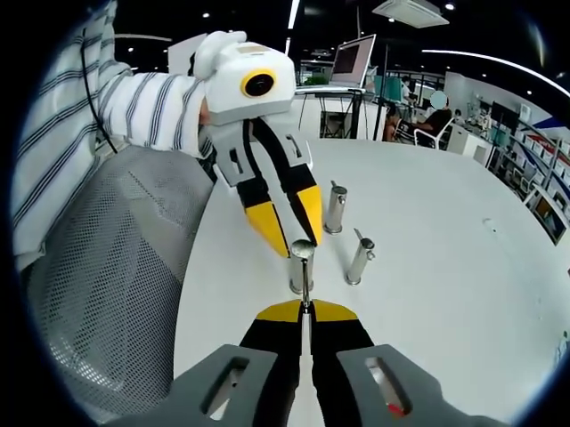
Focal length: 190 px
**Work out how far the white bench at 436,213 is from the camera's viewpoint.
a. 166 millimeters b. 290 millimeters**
b

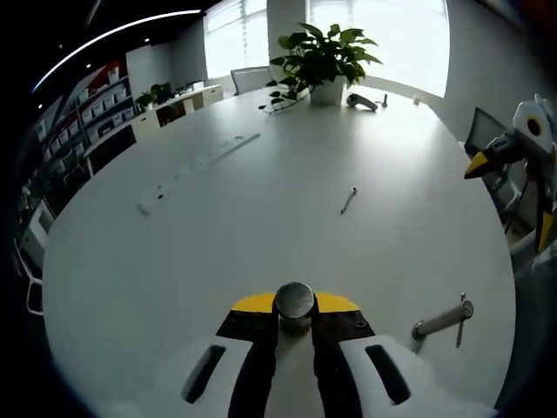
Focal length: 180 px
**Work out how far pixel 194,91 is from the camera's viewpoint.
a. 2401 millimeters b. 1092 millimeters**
a

